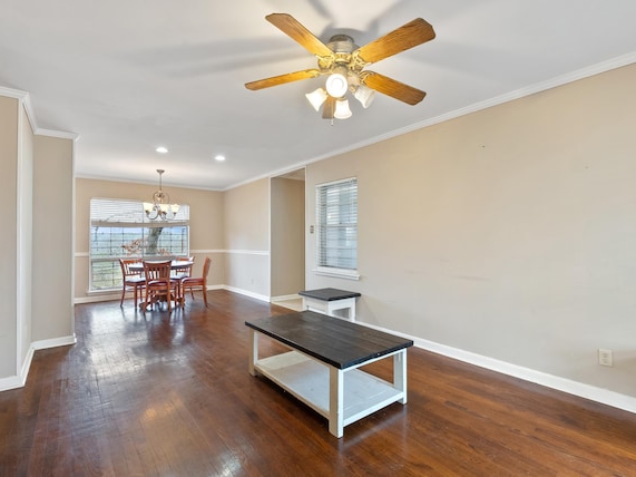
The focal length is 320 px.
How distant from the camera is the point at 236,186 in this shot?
7455 millimetres

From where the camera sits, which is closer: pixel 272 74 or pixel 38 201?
pixel 272 74

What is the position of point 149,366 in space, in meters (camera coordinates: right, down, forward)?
(-1.60, 1.22, 3.15)

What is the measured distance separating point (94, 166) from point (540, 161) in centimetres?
649

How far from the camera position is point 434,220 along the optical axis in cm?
335

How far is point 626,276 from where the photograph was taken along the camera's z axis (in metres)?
2.15

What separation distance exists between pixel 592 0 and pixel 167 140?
4.21 meters

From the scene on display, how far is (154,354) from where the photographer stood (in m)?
3.45

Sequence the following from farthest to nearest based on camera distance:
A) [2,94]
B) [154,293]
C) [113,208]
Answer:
[113,208]
[154,293]
[2,94]

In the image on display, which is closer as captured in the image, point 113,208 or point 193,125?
point 193,125

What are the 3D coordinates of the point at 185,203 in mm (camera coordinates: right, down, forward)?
(-3036, -808, 7544)

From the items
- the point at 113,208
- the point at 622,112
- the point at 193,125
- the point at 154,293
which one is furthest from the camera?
the point at 113,208

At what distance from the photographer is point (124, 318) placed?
5104mm

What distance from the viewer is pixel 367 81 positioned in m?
2.06

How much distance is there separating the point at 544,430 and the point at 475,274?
136 centimetres

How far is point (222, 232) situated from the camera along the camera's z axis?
8.06 m

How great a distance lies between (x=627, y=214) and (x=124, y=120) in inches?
179

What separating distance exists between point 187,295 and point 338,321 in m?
5.17

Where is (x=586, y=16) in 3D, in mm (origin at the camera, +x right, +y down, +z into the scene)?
(1528, -1264, 1751)

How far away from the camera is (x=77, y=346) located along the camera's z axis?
3.79 metres

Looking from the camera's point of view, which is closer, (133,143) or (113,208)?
(133,143)

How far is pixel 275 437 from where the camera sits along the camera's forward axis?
1.98 m

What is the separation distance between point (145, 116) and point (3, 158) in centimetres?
117
